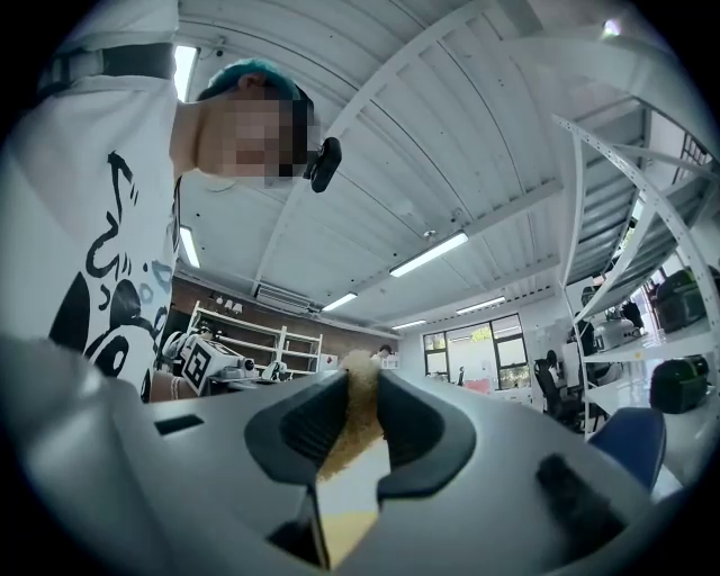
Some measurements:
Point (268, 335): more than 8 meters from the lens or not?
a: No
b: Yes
a
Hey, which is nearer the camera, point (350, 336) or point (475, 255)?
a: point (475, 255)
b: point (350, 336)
a
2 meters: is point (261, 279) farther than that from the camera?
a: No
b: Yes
b
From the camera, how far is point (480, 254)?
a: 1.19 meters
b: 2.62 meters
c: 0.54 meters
b
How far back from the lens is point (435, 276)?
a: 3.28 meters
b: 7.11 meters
a
